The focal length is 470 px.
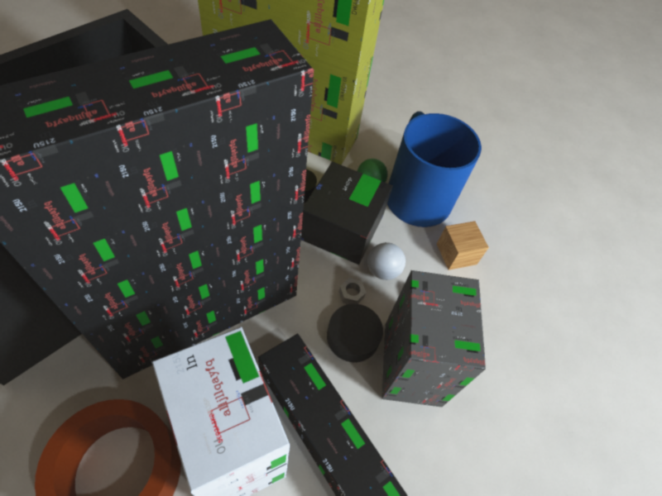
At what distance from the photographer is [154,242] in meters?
0.325

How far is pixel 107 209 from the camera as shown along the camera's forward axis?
0.279 m

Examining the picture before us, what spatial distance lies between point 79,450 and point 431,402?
1.057ft

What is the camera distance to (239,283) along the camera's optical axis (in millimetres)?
436

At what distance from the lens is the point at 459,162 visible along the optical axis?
22.98 inches

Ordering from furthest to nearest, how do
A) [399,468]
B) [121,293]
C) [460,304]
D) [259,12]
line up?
[259,12], [399,468], [460,304], [121,293]

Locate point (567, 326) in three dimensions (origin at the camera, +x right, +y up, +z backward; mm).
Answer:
(269, -89, -541)

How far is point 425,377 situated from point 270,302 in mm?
183

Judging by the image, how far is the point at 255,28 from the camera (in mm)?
295

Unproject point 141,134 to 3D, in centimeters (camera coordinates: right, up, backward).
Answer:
(-10.0, 6.0, -25.1)

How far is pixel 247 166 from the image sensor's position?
12.40 inches

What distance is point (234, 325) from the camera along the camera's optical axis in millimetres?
500

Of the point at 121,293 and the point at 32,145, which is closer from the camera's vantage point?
the point at 32,145

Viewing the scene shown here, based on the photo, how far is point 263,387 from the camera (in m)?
0.315

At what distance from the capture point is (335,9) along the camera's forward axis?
0.470 m

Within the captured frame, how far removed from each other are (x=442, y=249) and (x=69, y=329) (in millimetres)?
412

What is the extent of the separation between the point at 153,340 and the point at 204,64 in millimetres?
264

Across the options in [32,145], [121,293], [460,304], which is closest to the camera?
[32,145]

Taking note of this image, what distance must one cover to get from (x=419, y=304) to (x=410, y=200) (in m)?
0.194

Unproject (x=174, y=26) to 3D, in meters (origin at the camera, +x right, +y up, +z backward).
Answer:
(-0.254, 0.360, -0.768)

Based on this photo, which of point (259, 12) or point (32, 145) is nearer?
point (32, 145)

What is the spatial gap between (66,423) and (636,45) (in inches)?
41.30
